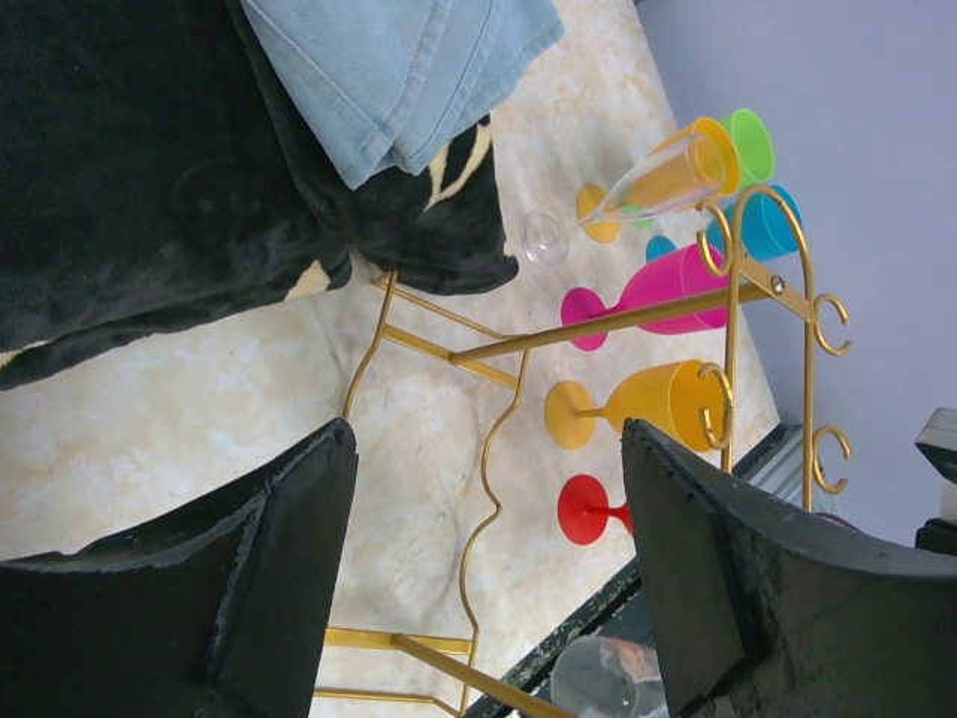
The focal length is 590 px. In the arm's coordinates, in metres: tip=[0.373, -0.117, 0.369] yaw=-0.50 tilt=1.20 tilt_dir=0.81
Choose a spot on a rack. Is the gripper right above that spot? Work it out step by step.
Rack: pixel (598, 328)
Where the gripper would land: (243, 484)
Offset right in the image: about 0.170 m
Offset up in the image: about 0.094 m
Image right, in the arm's axes = (cos(yaw), sin(yaw)) = (cos(-0.50), sin(-0.50)) = (0.878, -0.479)
Image up, in the arm's axes = (-sin(yaw), cos(yaw)) = (0.479, 0.878)
Move = offset right * image right + offset up * image up = 0.170 * (0.878, -0.479) + 0.094 * (0.479, 0.878) = (0.194, 0.001) m
New position = tip + move = (0.373, -0.117) + (0.194, 0.001) = (0.567, -0.116) m
Length of the move = sqrt(0.194^2 + 0.001^2) = 0.194 m
Lined up (within 0.02 m)? 0.194 >= 0.02, so no
